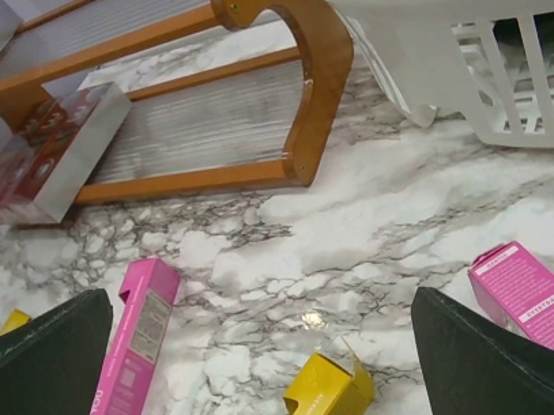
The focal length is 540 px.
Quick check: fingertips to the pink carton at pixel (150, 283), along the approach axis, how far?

175 millimeters

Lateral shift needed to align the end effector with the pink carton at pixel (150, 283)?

left: 101 millimeters

